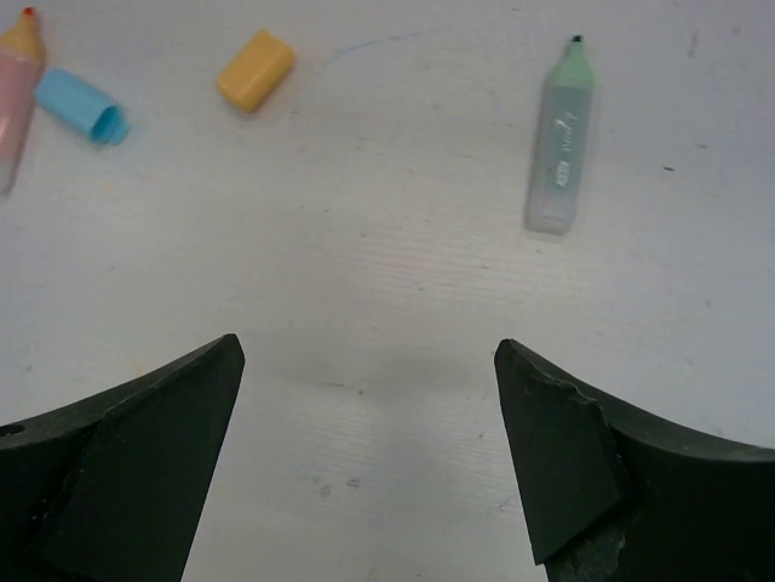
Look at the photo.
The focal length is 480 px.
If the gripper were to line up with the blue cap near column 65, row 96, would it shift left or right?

Left.

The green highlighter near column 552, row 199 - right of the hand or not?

Yes.

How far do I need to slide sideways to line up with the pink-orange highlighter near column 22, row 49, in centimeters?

19.4cm to the left.

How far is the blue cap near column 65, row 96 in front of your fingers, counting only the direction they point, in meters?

0.156m.

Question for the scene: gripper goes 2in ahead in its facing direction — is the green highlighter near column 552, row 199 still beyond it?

Yes.

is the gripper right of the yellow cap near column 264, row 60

Yes.

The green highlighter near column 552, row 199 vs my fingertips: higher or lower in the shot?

Higher.

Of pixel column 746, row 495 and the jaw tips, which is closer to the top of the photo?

The jaw tips.

